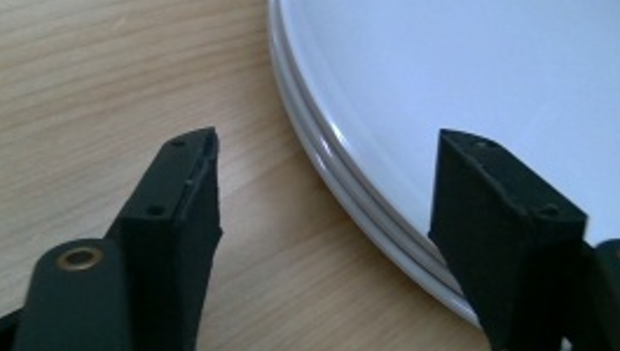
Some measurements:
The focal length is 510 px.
Q1. between the surface at x=340, y=15 and the surface at x=525, y=286 which is further from camera
A1. The surface at x=340, y=15

Q2. How far is the surface at x=223, y=265 away from the surface at x=398, y=274 (cm)?
A2. Around 5.1 cm

Q3. Please report the distance between the lens and the surface at x=120, y=251. (Unit: cm)
A3. Around 6.9 cm

Q4. depth from camera for the surface at x=445, y=99
(Unit: cm)
A4. Around 17.7 cm

Q5. distance camera the surface at x=525, y=92
(Unit: cm)
A5. Around 19.0 cm

